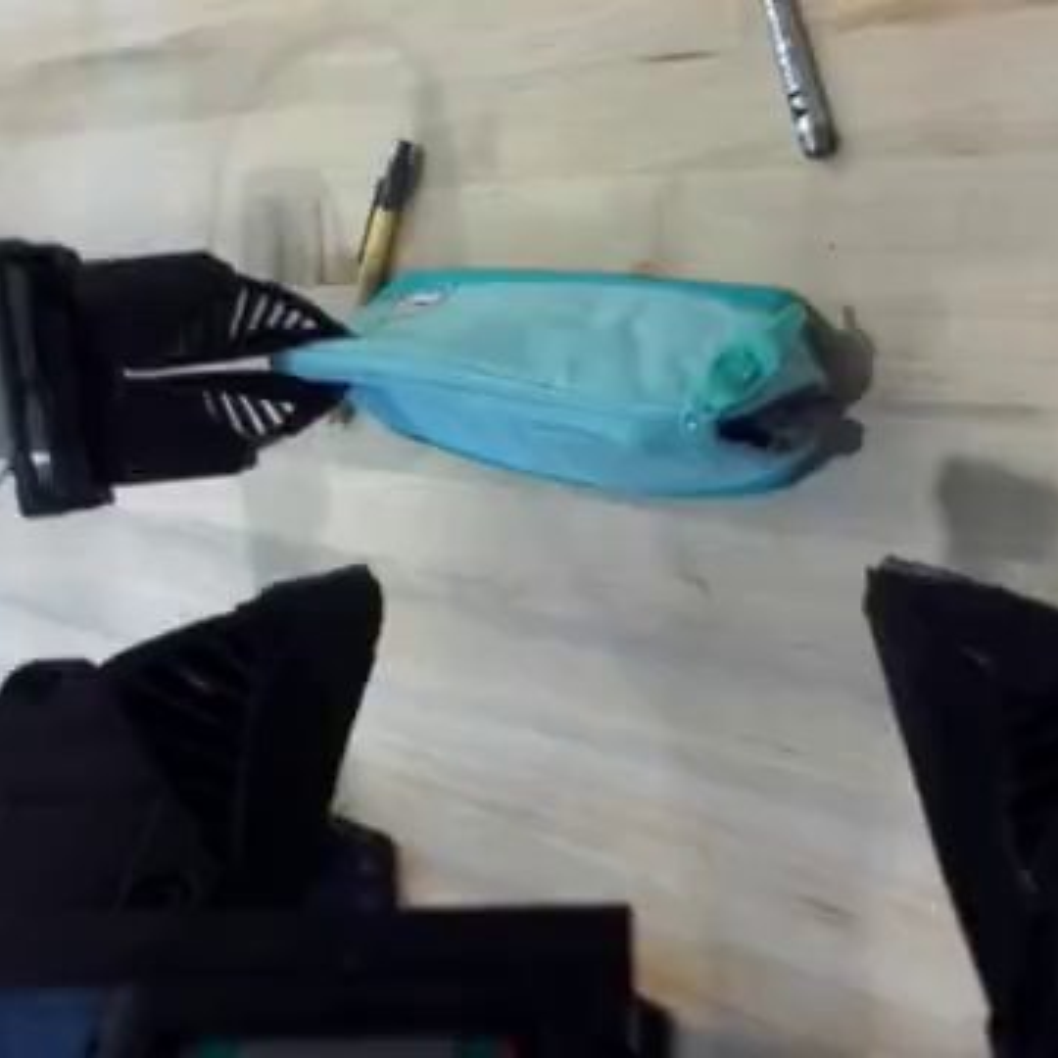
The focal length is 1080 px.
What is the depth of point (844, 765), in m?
0.42
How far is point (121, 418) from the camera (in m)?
0.41
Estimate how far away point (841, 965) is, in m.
0.43
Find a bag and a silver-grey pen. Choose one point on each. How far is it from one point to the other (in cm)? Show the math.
Bag: at (624, 383), depth ≈ 35.8 cm
Silver-grey pen: at (815, 130), depth ≈ 39.0 cm
Offset in the image plane ≈ 11.8 cm
Depth offset = 39.0 - 35.8 = 3.2 cm
Straight-line distance = √(offset in the image plane² + depth offset²) = √(11.8² + 3.2²) = 12.2 cm
